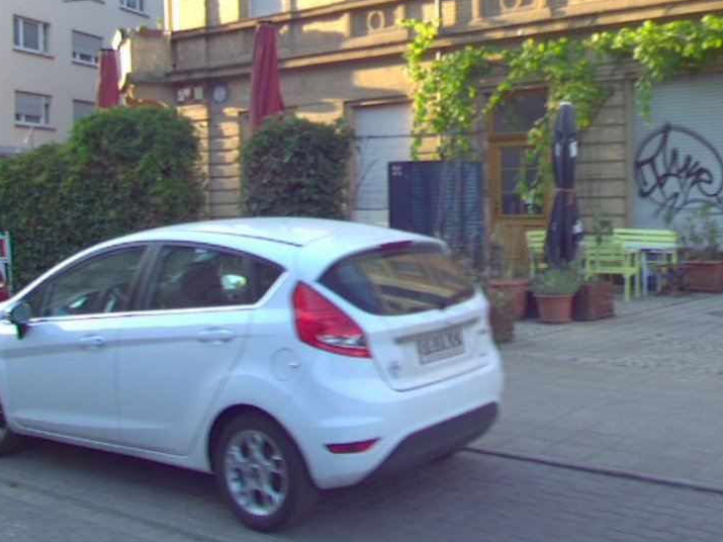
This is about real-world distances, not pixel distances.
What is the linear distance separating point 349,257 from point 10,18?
1408 inches

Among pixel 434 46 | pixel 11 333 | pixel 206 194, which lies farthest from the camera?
pixel 434 46

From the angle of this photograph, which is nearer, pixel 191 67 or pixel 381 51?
pixel 381 51

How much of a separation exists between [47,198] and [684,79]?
9516 mm

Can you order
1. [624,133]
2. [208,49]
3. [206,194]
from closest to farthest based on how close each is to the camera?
[206,194], [624,133], [208,49]

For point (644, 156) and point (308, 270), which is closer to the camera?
point (308, 270)

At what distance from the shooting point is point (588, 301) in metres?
11.5

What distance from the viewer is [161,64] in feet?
72.5

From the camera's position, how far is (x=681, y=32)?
585 inches

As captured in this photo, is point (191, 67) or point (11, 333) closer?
point (11, 333)

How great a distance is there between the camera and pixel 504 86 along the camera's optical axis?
16300mm

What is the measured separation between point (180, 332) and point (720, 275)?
10880 millimetres

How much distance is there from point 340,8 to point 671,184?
23.5 ft

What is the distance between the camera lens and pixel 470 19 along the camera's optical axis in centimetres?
1734

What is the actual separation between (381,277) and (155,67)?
716 inches

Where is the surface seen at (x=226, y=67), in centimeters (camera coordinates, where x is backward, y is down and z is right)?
(-2083, -413, -282)

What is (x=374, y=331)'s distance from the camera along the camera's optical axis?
474 centimetres

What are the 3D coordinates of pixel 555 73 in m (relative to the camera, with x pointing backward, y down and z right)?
(-16.31, -3.14, 3.16)

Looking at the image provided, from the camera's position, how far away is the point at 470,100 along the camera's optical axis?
17.3 meters

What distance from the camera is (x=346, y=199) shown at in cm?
1071

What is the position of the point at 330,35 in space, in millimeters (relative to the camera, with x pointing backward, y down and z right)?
(-19372, -4432, -601)

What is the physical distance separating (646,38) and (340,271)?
11329mm

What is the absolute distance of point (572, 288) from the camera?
11.2 meters
